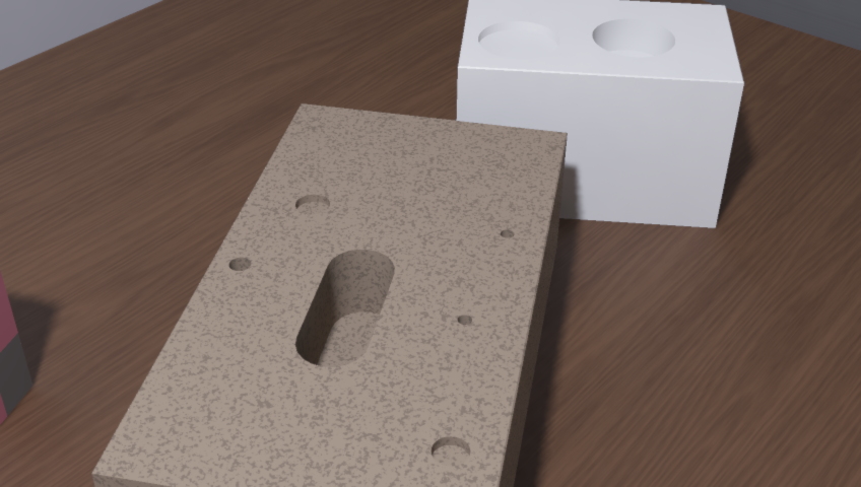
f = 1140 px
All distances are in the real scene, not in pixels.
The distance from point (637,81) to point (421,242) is 13 cm.
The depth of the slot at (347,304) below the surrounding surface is 3 cm.
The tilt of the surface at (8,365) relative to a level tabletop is 90°.
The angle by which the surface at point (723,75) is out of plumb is 89°.
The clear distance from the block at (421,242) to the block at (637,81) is 2 cm.
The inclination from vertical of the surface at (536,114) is 0°.
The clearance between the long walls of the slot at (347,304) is 2 cm.
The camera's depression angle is 37°.
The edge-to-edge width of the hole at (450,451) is 1 cm.
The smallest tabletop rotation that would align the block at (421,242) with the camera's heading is 11°.
